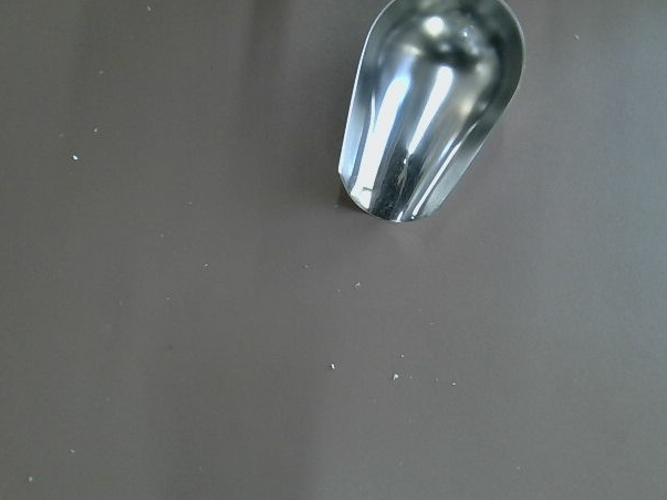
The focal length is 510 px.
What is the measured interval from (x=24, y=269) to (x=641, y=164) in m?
0.416

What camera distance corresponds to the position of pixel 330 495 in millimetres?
318

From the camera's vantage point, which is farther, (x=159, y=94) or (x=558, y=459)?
(x=159, y=94)

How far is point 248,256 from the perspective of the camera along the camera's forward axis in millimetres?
339

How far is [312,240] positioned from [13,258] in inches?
7.95

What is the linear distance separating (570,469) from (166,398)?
257mm

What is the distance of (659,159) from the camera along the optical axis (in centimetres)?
33.8

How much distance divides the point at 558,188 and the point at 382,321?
14.6 centimetres

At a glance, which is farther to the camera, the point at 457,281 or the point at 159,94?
the point at 159,94

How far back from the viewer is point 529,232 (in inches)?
13.17

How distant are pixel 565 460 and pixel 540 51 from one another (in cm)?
26.9

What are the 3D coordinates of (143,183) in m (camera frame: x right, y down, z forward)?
(-0.129, -0.045, 0.348)

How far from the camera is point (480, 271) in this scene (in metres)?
0.332

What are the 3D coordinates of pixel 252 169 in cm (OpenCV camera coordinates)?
(-5.5, -5.4, 34.7)

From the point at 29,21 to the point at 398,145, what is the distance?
28.1cm

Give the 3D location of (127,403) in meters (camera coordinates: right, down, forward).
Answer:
(-0.133, 0.099, 0.329)

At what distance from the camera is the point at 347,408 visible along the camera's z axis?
32.4 centimetres

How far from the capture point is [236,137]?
35.0 cm

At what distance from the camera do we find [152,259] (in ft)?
1.119

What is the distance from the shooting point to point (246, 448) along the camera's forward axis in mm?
323

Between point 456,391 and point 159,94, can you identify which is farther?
point 159,94
